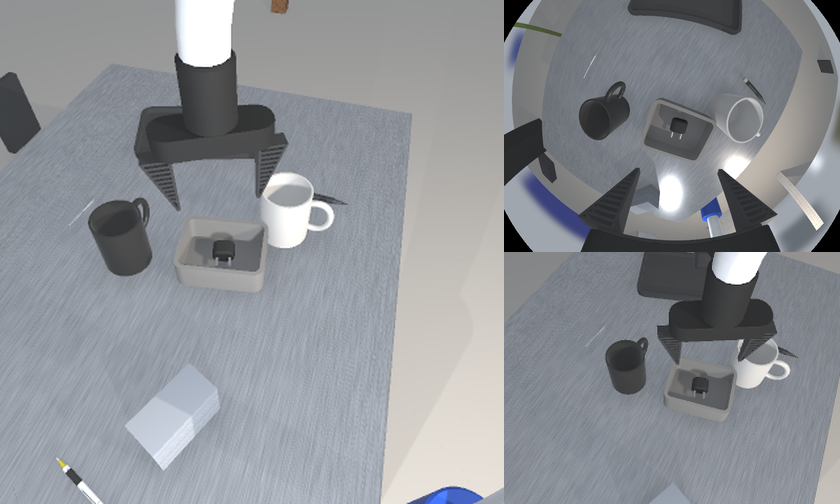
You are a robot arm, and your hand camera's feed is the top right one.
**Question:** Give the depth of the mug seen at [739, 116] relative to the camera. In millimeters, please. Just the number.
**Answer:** 234

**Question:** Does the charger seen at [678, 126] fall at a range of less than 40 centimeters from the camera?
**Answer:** yes

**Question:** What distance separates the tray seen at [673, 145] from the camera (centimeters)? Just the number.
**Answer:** 27.1

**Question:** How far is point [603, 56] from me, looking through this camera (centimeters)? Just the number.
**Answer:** 20.4

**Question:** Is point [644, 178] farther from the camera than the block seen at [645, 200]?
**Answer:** yes

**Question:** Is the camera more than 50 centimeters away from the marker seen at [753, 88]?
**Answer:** no

